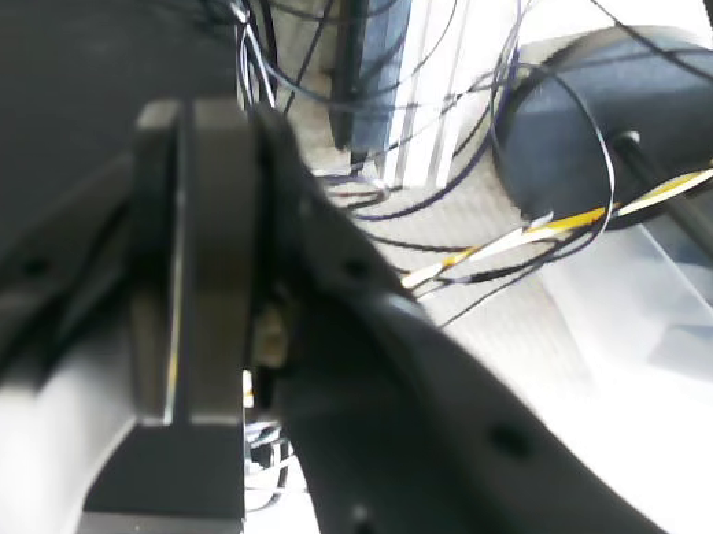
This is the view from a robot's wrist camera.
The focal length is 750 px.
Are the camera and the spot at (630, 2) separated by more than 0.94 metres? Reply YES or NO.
NO

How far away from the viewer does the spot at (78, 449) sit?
About 8.6 centimetres from the camera.

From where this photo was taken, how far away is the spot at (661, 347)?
About 79.6 centimetres.

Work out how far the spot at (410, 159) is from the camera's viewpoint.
The depth is 72.9 centimetres.

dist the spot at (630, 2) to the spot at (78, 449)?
It's about 70.5 centimetres.

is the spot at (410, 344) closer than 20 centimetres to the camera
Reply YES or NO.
YES

